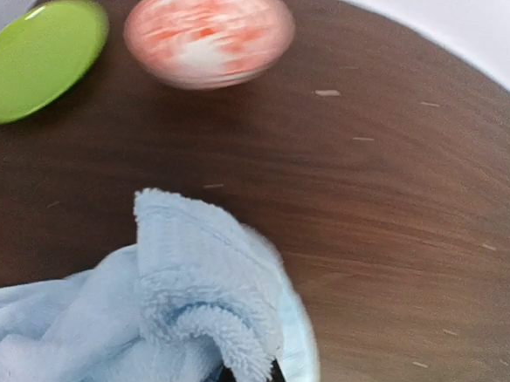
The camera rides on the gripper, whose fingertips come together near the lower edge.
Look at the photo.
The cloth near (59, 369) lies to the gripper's left.
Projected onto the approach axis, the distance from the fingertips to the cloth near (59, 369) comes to 2.2 cm.
